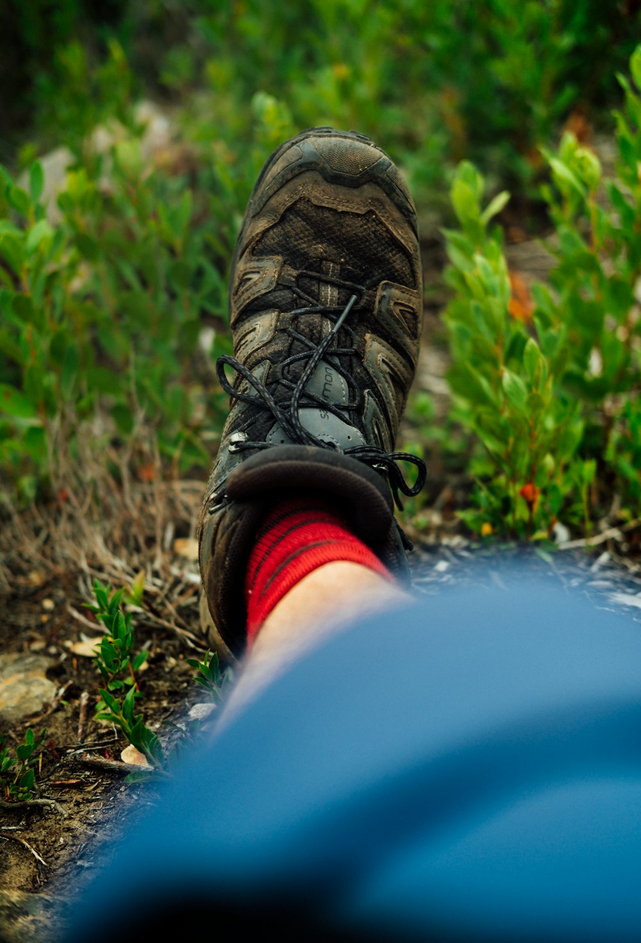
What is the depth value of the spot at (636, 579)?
approx. 0.631 m
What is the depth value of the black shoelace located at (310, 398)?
approx. 0.585 m
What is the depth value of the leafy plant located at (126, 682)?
approx. 0.550 m
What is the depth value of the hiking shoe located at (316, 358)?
approx. 0.601 m
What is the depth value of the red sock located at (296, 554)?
approx. 0.479 m
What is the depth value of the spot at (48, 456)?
approx. 0.680 m
